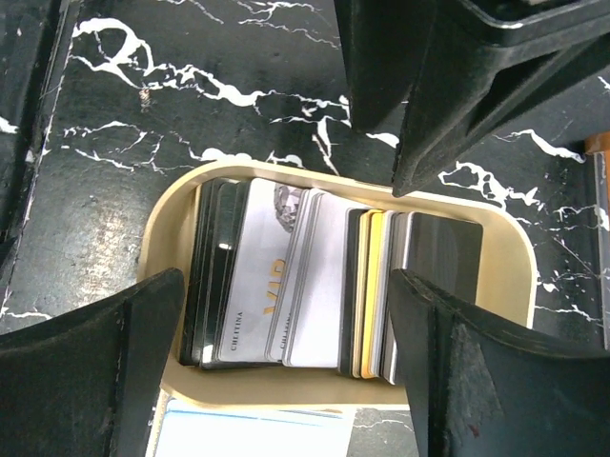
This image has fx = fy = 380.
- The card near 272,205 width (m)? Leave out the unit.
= 0.022
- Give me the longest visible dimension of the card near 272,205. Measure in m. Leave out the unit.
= 0.085
